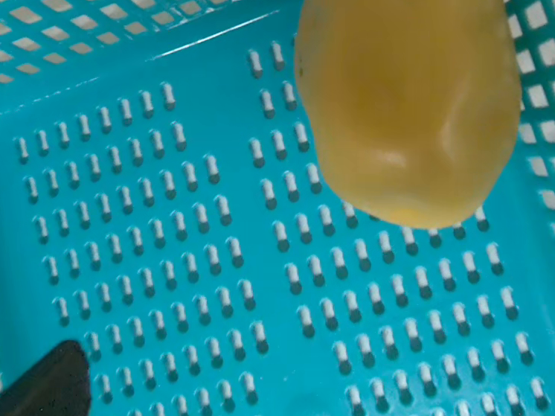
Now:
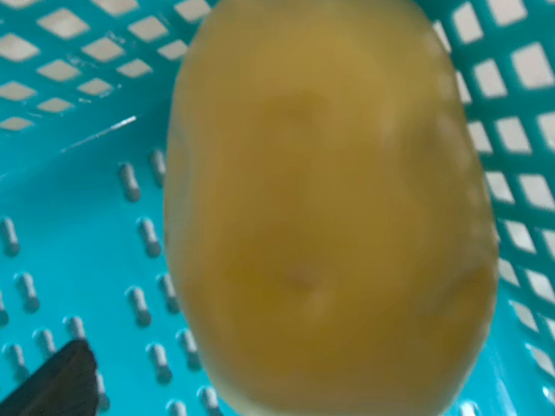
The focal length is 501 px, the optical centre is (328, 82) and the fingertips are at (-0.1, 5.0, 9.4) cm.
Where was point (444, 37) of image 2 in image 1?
out of view
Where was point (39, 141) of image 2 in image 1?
[183, 32]
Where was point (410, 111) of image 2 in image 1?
out of view
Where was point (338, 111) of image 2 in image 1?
out of view
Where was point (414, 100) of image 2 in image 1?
out of view
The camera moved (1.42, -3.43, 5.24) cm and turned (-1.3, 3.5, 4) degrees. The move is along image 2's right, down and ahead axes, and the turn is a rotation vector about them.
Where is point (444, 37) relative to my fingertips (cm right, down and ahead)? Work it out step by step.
Same point in image 1: out of view, so can't triangulate
Depth ~ 10.5 cm
Right of the camera = (x - centre x) * depth / focal length = (444 - 328) * 10.5 / 501 = 2.4 cm
Down from the camera = (y - centre y) * depth / focal length = (37 - 82) * 10.5 / 501 = -0.9 cm
From the fingertips = (right, down, depth) - fingertips = (2.4, -0.9, 10.5) - (-0.1, 5.0, 9.4) = (2.5, -5.9, 1.1) cm
Between the fingers? no
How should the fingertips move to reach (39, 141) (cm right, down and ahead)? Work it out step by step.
Same point in image 1: (183, 32)
Lens distortion: small
With the camera's turn undone = (183, 32) rotated by (1.3, -3.5, -4) degrees = (145, 31)
Disparity in y = 31 - 141 = -110 px
Pixels from centre = 31 - 82 = -51 px
Depth = (focal length * move down - pixels from centre * move ahead) / disparity = (501 * (-3.43) - (-51) * 5.24) / (-110) = (-1718.43 - (-267.24)) / (-110) = -1451.19 / (-110) = 13.2 cm
Right of the camera ~ -7.6 cm
Down from the camera ~ 1.4 cm
From the fingertips = (right, down, depth) - fingertips = (-7.6, 1.4, 13.2) - (-0.1, 5.0, 9.4) = (-7.5, -3.6, 3.8) cm
Between the fingers? no
